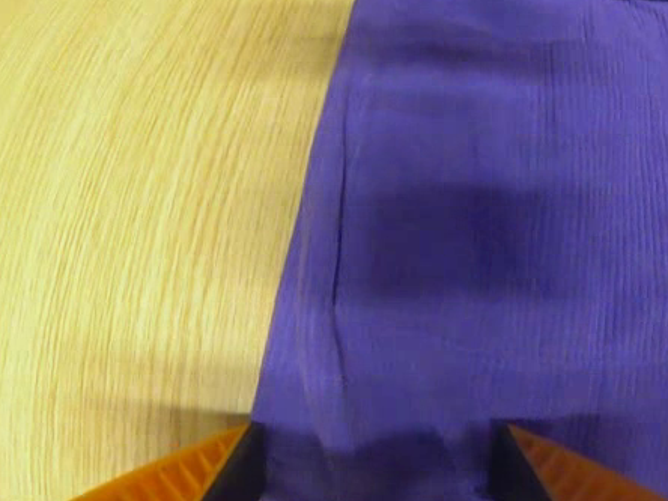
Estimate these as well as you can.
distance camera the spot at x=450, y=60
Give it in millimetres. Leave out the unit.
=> 175
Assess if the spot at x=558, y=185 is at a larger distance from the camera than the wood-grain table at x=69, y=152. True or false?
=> false
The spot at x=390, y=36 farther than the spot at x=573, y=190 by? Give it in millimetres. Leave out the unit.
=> 29
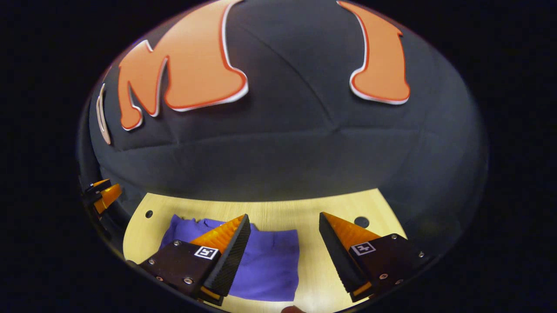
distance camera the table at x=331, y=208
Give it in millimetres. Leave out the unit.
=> 402
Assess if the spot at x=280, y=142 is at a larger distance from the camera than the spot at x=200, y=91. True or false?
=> true
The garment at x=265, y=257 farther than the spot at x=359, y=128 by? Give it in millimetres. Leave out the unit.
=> 40
